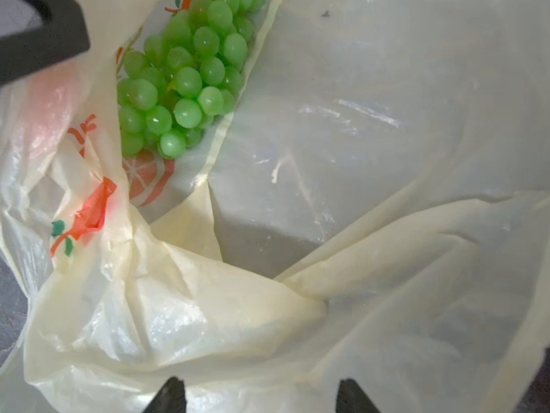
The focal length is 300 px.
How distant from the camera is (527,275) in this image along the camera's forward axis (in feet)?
0.571

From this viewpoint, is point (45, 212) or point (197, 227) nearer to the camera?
point (45, 212)

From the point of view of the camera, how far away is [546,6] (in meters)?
0.207

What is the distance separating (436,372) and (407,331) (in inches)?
0.96

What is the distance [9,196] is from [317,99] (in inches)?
7.47

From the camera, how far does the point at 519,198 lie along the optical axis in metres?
0.183

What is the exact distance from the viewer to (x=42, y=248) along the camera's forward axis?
13.5 cm

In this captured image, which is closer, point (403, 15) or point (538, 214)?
point (538, 214)

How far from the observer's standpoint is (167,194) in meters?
0.235

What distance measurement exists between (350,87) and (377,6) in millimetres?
64

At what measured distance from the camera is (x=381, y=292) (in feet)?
0.608

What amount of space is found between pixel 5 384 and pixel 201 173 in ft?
0.757

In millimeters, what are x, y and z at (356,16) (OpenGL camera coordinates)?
(60, 134, -235)

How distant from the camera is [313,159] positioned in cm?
21.6

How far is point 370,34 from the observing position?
22.9 centimetres

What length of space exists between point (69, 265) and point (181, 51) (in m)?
0.150

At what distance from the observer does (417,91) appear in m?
0.211

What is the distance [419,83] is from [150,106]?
186 mm

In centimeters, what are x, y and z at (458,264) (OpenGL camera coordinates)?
(10.8, -3.3, -18.1)

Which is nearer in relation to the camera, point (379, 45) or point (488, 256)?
point (488, 256)

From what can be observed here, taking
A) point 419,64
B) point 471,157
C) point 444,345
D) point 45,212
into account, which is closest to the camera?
point 45,212

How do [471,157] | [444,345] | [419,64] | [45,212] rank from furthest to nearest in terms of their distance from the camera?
[419,64]
[471,157]
[444,345]
[45,212]

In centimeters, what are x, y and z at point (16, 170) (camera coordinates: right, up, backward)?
(-10.7, 1.4, -12.0)
